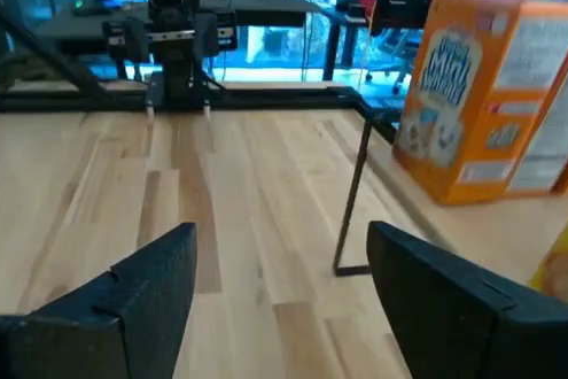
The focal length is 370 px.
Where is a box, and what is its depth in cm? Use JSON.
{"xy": [500, 32], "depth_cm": 18.9}
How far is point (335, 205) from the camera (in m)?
0.49
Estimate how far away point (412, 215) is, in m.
0.25
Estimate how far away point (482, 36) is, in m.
0.20
